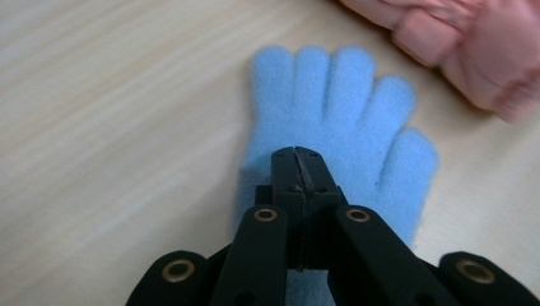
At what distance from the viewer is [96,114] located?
0.403ft

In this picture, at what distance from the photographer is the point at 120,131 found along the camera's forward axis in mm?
121

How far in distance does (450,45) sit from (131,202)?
14.3 centimetres

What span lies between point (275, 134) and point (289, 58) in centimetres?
3.9

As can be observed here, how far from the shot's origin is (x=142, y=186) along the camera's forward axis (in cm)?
11.4

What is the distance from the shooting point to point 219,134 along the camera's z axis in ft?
0.401

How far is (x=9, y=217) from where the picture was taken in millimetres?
109

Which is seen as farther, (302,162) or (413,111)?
(413,111)

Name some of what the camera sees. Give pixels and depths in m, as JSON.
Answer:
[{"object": "blue glove", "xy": [338, 120], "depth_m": 0.109}, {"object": "table", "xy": [115, 96], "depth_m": 0.126}, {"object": "pink glove", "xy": [459, 43], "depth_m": 0.108}]

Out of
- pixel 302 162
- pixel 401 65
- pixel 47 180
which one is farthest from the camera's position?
pixel 401 65

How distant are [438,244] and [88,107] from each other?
162 mm

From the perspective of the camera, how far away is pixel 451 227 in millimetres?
115

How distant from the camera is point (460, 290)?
0.174 feet

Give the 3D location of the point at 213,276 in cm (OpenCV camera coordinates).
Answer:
(-1.2, 2.7, 6.1)

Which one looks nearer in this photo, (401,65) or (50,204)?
(50,204)

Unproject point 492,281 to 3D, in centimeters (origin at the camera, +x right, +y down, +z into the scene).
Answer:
(4.4, 2.5, 5.4)

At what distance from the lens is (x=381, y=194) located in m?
0.098

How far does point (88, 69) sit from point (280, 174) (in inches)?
4.31
